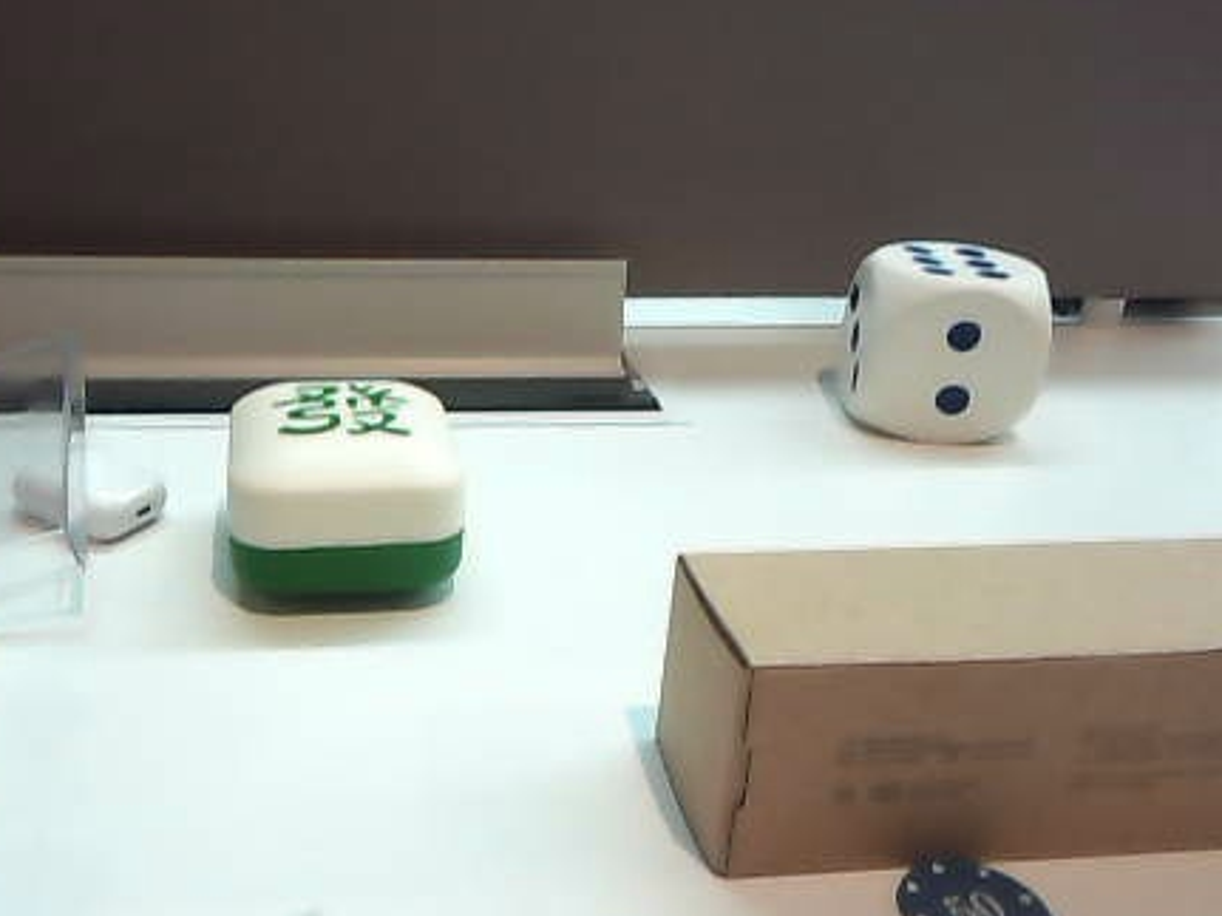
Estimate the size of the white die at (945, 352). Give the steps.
True size ≈ 10.1 cm
Endpoints: (940, 441), (952, 243)
Size in the image = √((952 − 940)² + (441 − 243)²) = 198 px
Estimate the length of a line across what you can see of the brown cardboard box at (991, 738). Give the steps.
True size ≈ 8.7 cm
Endpoints: (986, 549), (995, 855)
Size in the image = √((995 − 986)² + (855 − 549)²) = 306 px
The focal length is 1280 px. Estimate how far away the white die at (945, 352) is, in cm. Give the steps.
Depth = focal length × true size ÷ size in the image = 1280 × 10.1 ÷ 198 = 65.3 cm
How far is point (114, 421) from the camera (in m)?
0.626
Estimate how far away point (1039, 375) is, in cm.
61.9
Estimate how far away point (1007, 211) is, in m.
0.763
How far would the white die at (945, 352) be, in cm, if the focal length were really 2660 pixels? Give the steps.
Depth = focal length × true size ÷ size in the image = 2660 × 10.1 ÷ 198 = 135.7 cm
